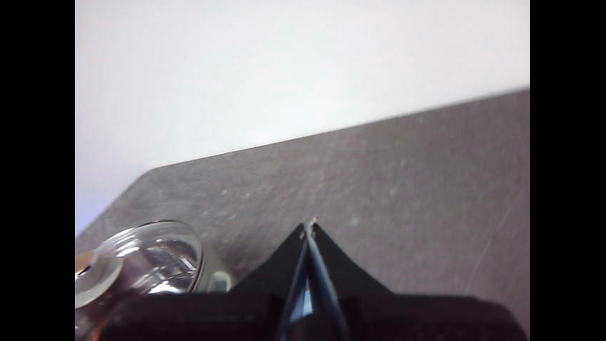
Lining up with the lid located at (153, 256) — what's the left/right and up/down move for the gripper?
0.225 meters left, 0.217 meters down
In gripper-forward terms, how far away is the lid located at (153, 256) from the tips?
~0.278 meters
